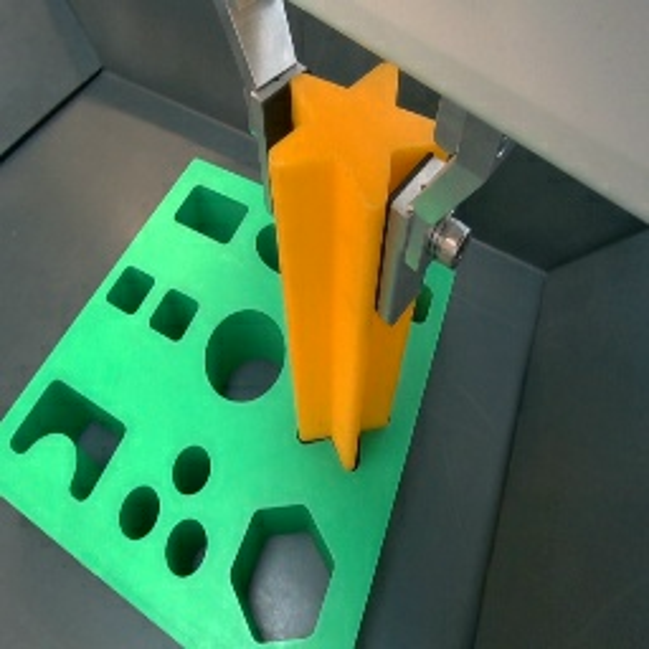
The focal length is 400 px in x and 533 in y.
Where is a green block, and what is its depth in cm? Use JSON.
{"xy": [186, 482], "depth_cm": 24.6}
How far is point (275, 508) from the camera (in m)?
0.22
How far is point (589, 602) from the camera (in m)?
0.20
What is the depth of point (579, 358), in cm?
27.3
